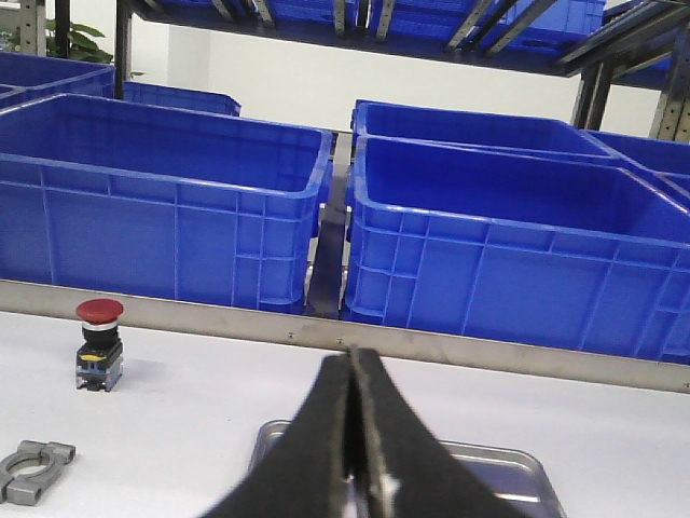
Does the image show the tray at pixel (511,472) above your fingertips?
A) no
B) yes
A) no
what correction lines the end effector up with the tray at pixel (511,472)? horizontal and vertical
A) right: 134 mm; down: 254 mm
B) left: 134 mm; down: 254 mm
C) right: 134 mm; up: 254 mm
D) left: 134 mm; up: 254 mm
A) right: 134 mm; down: 254 mm
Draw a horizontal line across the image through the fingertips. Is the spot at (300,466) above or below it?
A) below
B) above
A) below
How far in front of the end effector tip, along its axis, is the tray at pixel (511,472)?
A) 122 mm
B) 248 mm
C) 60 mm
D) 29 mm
B) 248 mm
